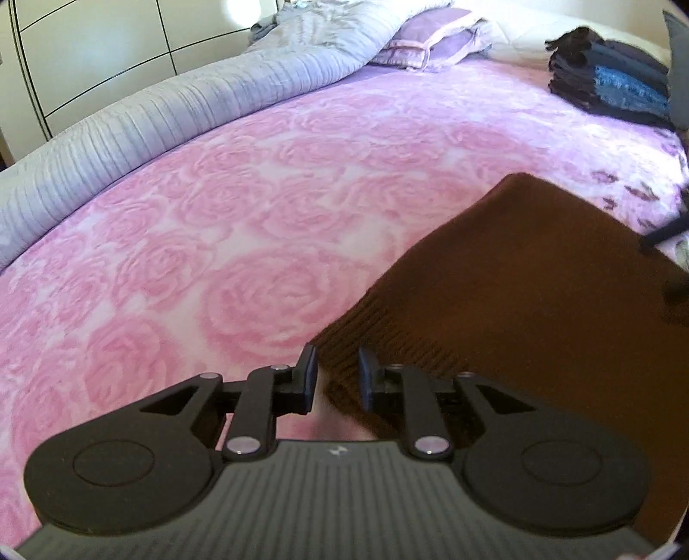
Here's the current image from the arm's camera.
**hey which is further back, the surface at column 396, row 237 or the surface at column 274, row 345**
surface at column 396, row 237

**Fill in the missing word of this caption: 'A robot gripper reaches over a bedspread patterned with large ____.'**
roses

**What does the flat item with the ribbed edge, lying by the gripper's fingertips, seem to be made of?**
knitted fabric

**Quick one: depth of the surface at column 321, row 222 (mm)? Roughly is fine. Digits only.**
297

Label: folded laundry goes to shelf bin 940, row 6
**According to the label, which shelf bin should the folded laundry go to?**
bin 940

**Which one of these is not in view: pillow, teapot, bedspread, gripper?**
teapot

**Is the brown sweater at column 538, row 293 nearer the camera than the surface at column 123, row 354, or is it the reverse?**
brown sweater at column 538, row 293

